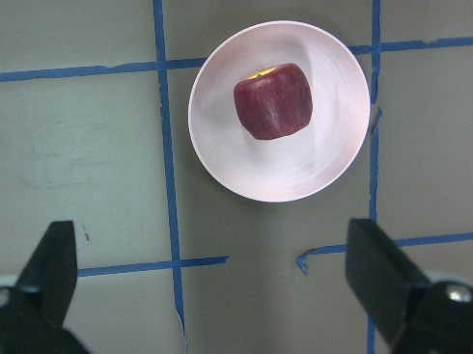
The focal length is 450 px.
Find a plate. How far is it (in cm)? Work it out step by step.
Position in the image: (324, 152)
Opposite edges: (188, 111), (370, 111)
Size in the image = 370 − 188 = 182 px
Physical size ≈ 19.6 cm
Depth = focal length × physical size / size in the image = 450 × 19.6 / 182 = 48.5 cm
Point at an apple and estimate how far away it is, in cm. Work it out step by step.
Position in the image: (275, 99)
Opposite edges: (238, 114), (310, 92)
Size in the image = √((310 − 238)² + (114 − 92)²) = 75 px
Physical size ≈ 7.2 cm
Depth = focal length × physical size / size in the image = 450 × 7.2 / 75 = 43.2 cm
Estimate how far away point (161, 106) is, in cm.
50.4
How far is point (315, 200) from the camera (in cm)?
53.4
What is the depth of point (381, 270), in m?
0.118
